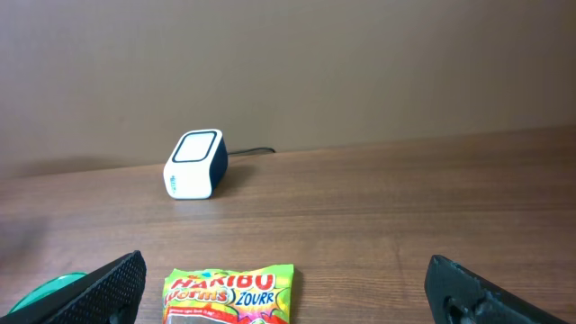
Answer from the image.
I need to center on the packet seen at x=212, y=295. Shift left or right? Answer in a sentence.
The packet seen at x=212, y=295 lies to the gripper's left.
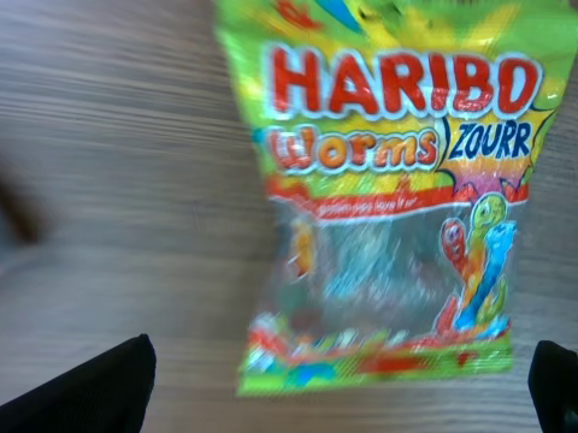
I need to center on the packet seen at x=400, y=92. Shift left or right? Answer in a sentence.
The packet seen at x=400, y=92 lies to the gripper's right.
